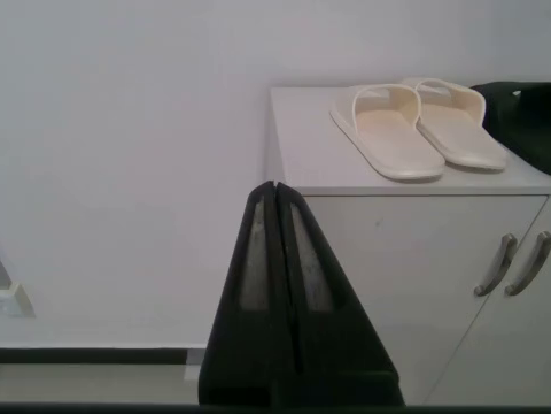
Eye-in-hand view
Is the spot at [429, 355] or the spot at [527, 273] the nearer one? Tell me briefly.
The spot at [527, 273], by the look of it.
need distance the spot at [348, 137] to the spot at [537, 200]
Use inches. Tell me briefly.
Roughly 6.7 inches.
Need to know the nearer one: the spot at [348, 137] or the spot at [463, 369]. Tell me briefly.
The spot at [348, 137] is the nearer one.
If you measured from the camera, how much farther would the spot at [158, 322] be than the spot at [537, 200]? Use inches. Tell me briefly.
The spot at [158, 322] is 16.8 inches farther back.
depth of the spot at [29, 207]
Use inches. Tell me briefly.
It's about 22.5 inches away.
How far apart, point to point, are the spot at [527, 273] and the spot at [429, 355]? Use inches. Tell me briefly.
6.1 inches
